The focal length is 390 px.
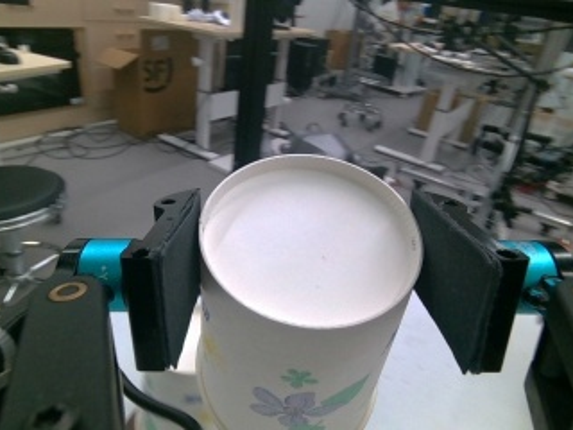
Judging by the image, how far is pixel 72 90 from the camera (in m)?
2.360

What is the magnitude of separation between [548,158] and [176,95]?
253.5 centimetres

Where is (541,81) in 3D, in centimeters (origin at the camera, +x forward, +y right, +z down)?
(147.9, 95.1, -49.8)

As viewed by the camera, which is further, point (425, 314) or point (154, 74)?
point (154, 74)

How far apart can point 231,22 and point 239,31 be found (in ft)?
0.535

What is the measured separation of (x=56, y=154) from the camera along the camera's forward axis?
2.128 m

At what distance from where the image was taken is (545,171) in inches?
104.51

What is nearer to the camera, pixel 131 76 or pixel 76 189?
pixel 76 189

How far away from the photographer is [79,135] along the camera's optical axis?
7.885 feet

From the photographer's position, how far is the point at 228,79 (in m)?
2.323

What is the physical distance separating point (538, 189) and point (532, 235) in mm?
761

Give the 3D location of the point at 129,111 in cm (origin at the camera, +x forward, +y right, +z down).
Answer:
(243.7, -100.1, -65.8)

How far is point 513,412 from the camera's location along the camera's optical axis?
1.224ft

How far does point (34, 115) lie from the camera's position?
7.313 ft

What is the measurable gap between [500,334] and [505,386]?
403mm

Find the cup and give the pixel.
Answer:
(303,269)

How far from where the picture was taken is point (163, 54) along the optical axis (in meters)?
2.311

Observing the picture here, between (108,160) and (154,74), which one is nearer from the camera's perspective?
(108,160)
